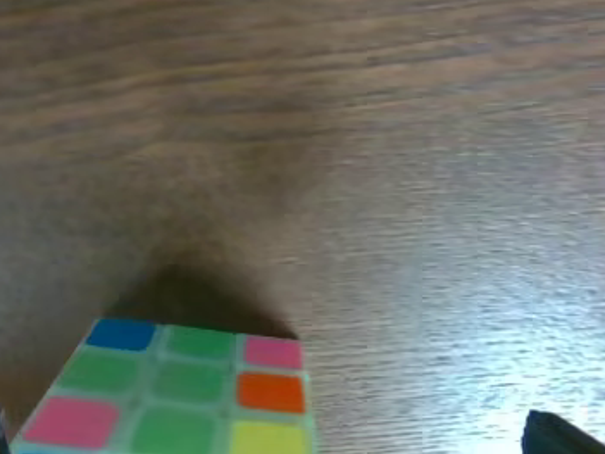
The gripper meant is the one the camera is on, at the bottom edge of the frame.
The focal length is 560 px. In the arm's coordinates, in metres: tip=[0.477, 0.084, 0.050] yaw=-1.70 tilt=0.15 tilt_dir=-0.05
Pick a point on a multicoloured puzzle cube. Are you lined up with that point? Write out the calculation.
Multicoloured puzzle cube: pixel (166, 451)
Where the gripper would land: (255, 312)
Error right in the image: about -0.015 m
Error up in the image: about -0.005 m
Image right, in the arm's axes = (cos(yaw), sin(yaw)) = (cos(-1.70), sin(-1.70)) = (-0.129, -0.992)
Image up, in the arm's axes = (-sin(yaw), cos(yaw)) = (0.992, -0.129)
Move = error right * image right + error up * image up = -0.015 * (-0.129, -0.992) + (-0.005) * (0.992, -0.129) = (-0.003, 0.016) m
New position = tip + move = (0.477, 0.084) + (-0.003, 0.016) = (0.474, 0.100) m
Length of the move = sqrt((-0.003)^2 + 0.016^2) = 0.016 m
Lined up (within 0.02 m)? 0.016 < 0.02, so yes
